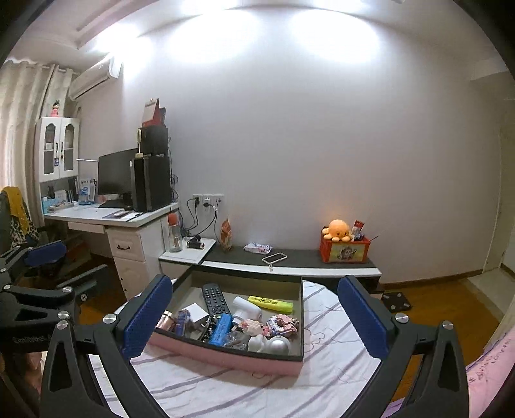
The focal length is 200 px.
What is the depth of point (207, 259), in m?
1.261
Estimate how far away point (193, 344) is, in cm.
25.1
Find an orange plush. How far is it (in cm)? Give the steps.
Position in the image: (338, 231)
Edge pixels: (336, 242), (337, 219)
Size in the image = √((337 − 336)² + (242 − 219)²) = 23 px
Physical size ≈ 14.5 cm
Depth = focal length × physical size / size in the image = 200 × 14.5 / 23 = 126.1 cm
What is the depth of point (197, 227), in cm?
149.5
